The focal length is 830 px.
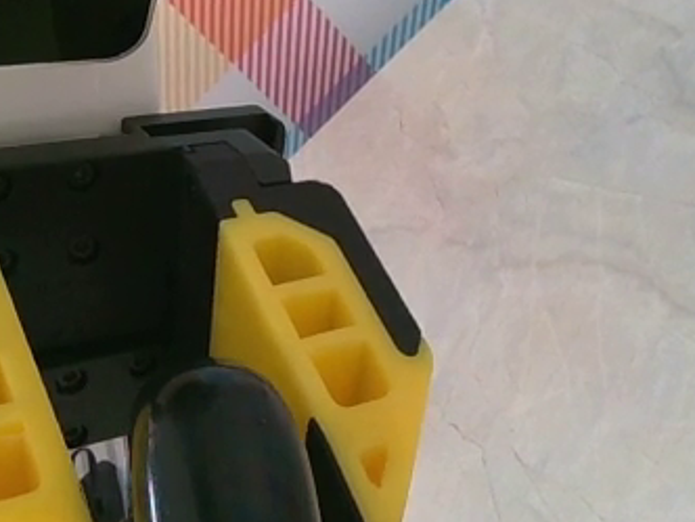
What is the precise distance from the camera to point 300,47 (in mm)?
749

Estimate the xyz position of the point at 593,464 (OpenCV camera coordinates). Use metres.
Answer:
(0.113, 0.095, 0.402)

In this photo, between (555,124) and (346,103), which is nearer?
(555,124)

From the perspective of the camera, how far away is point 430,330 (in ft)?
1.68

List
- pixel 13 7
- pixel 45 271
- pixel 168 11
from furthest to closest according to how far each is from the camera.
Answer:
pixel 168 11 → pixel 45 271 → pixel 13 7

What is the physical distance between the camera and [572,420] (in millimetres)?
421

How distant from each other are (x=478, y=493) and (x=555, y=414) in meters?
0.06

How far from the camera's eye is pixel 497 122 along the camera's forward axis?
0.58 meters

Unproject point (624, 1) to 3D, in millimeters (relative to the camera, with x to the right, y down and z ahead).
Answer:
(179, -170, 574)

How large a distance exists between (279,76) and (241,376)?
0.69 meters

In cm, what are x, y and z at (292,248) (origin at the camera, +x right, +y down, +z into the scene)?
(-1.0, -0.2, 13.8)

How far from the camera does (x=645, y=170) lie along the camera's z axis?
48.3cm

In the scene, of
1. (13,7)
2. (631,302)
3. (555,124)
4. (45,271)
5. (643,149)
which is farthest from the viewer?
(555,124)

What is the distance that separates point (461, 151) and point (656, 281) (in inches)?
7.51

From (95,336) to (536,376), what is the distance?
1.081 feet

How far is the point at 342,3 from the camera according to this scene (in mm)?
743

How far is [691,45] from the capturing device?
1.689 feet

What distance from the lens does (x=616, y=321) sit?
43.9 centimetres

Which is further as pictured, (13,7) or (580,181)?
(580,181)

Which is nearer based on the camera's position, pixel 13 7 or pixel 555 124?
pixel 13 7

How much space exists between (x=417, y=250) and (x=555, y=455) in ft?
0.61

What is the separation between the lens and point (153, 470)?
0.272 feet
